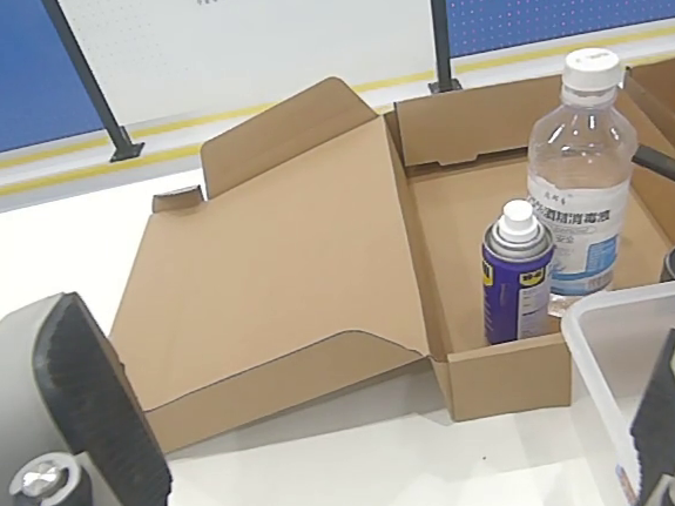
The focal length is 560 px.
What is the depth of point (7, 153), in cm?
256.7
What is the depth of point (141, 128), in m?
2.551
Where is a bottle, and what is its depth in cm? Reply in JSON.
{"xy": [585, 141], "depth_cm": 31.7}
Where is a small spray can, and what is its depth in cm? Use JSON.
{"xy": [517, 244], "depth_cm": 32.9}
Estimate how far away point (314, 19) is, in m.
2.285
